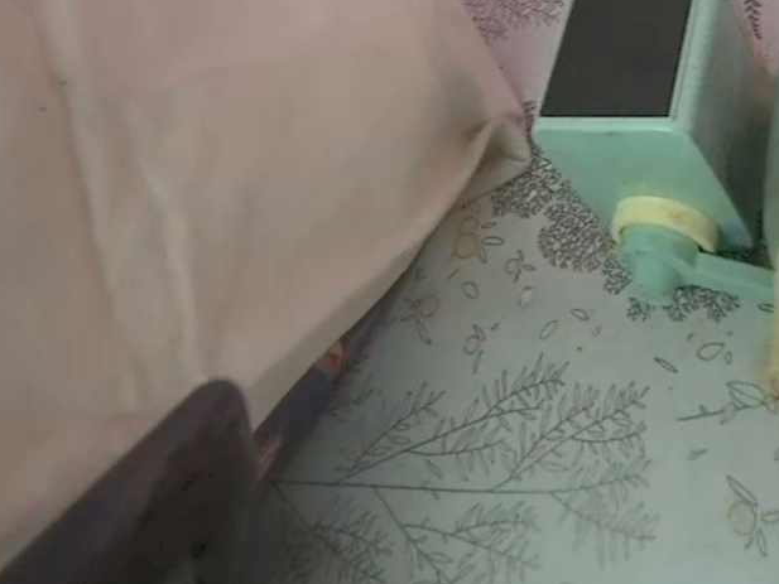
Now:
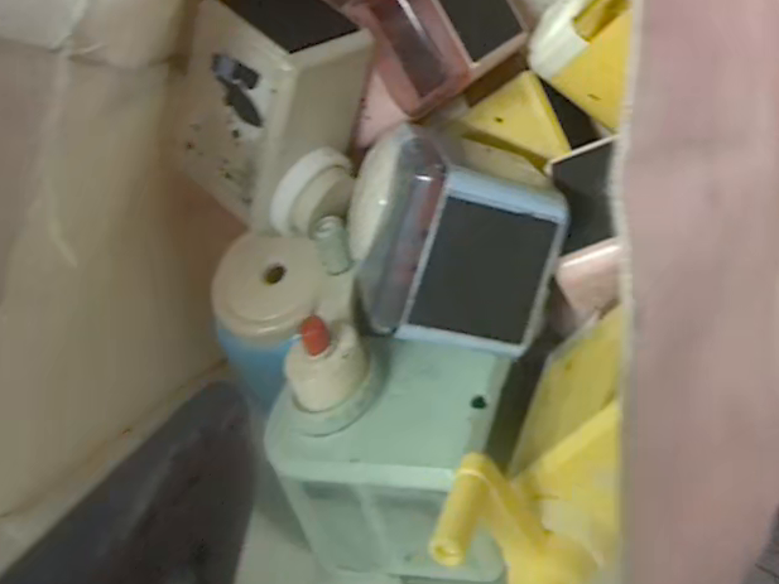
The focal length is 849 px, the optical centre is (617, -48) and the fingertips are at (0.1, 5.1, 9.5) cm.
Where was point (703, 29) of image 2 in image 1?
out of view
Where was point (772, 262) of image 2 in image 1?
[70, 217]
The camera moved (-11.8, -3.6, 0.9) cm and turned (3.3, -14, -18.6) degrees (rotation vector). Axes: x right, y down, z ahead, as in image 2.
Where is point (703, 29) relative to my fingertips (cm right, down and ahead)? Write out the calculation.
Match in image 1: out of view, so can't triangulate
Estimated depth ~ 16.6 cm
Right of the camera = (x - centre x) * depth / focal length = (703 - 617) * 16.6 / 849 = 1.7 cm
Down from the camera = (y - centre y) * depth / focal length = (29 - (-48)) * 16.6 / 849 = 1.5 cm
From the fingertips = (right, down, depth) - fingertips = (1.7, 1.5, 16.6) - (0.1, 5.1, 9.5) = (1.6, -3.6, 7.1) cm
Between the fingers? no
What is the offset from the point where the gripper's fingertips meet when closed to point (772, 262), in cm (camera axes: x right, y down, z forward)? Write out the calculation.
Match in image 1: (70, 217)
Lens distortion: small
Corrected for the turn = (70, 217) rotated by (-3.3, 14, 18.6) degrees = (266, 97)
Disparity in x = 266 - 772 = -506 px
Pixels from centre = 266 - 617 = -351 px
Depth = (focal length * move right - pixels from centre * move ahead) / disparity = (849 * (-11.8) - (-351) * 0.9) / (-506) = (-10018.2 - (-315.9)) / (-506) = -9702.3 / (-506) = 19.2 cm
Right of the camera ~ 3.5 cm
Down from the camera ~ 6.5 cm
From the fingertips = (right, down, depth) - fingertips = (3.5, 6.5, 19.2) - (0.1, 5.1, 9.5) = (3.4, 1.4, 9.7) cm
Between the fingers? no
